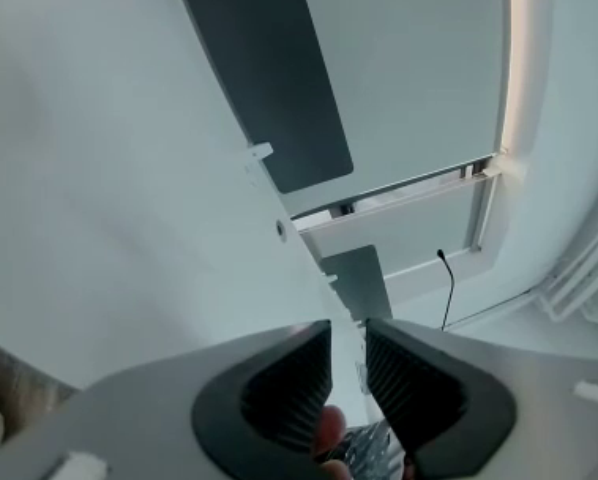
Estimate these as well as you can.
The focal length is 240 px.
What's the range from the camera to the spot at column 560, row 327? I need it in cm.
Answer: It's about 157.4 centimetres away.
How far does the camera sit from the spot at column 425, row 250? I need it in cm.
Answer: 138.4 centimetres from the camera.
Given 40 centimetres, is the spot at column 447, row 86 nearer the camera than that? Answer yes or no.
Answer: no
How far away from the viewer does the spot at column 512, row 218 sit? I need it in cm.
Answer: 93.4 centimetres, roughly.
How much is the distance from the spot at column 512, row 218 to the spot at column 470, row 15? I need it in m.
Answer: Somewhere around 1.009 metres.
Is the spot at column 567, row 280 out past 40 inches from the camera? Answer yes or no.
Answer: yes
